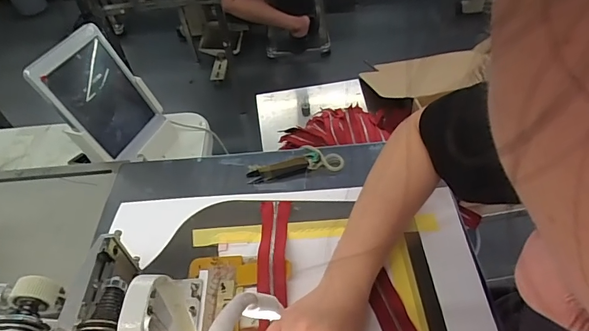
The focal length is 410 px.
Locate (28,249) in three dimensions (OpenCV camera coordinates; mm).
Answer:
(-356, 112, 543)

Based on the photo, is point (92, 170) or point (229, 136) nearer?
point (92, 170)

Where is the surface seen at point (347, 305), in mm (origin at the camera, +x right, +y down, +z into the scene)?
(51, 135, 390)

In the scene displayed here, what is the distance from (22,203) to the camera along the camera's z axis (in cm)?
58.5

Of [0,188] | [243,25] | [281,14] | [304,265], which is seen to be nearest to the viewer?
[304,265]

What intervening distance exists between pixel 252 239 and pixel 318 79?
1.970 m

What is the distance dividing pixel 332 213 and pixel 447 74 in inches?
36.01

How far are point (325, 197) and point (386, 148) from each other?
0.106 meters

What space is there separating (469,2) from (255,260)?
2161 millimetres

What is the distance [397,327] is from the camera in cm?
41.0

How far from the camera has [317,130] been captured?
88.7 cm

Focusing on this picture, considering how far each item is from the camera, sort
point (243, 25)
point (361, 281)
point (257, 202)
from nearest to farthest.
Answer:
point (361, 281)
point (257, 202)
point (243, 25)

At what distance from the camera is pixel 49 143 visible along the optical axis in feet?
2.834

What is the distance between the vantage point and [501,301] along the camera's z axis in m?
0.564

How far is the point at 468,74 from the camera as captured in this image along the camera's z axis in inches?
49.22

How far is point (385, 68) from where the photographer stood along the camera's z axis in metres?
1.173

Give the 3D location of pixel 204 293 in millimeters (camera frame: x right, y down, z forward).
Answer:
(-99, 140, 443)

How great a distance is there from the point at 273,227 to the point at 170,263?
0.426 ft

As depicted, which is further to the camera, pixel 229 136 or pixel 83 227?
pixel 229 136

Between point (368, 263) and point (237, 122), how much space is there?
4.928 feet

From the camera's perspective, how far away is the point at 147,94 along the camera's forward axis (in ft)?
2.471

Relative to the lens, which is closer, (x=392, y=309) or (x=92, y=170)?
(x=392, y=309)

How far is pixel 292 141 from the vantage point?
2.957 ft
